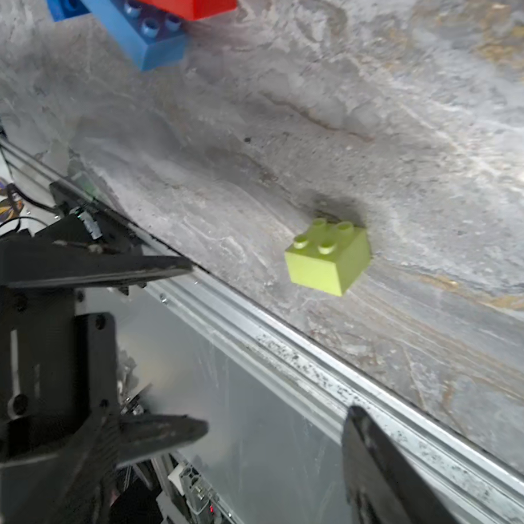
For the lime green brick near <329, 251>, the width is 40 millimeters.
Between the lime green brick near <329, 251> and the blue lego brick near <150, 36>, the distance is 143 millimeters.
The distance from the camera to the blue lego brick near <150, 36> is 211 millimeters.
